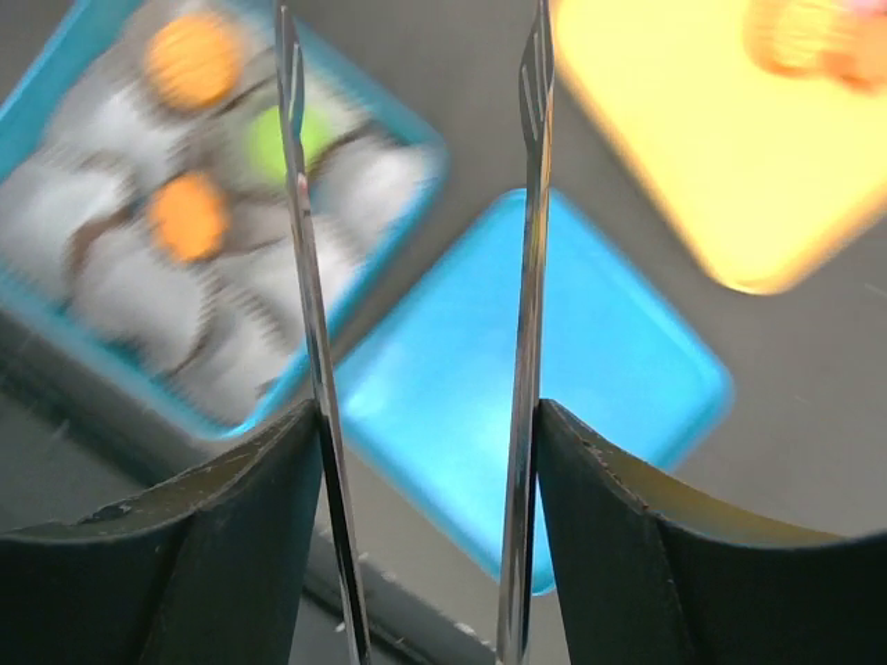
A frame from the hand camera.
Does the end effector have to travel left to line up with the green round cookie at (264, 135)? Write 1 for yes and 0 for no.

1

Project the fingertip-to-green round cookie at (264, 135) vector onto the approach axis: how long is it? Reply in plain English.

The along-axis distance from the fingertips to the green round cookie at (264, 135) works out to 19.3 centimetres.

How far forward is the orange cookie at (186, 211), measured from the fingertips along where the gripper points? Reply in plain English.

The approach-axis offset between the TCP and the orange cookie at (186, 211) is 15.4 centimetres.

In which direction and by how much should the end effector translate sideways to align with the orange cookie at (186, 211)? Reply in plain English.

The left-right offset of the orange cookie at (186, 211) with respect to the end effector is 13.2 centimetres left.

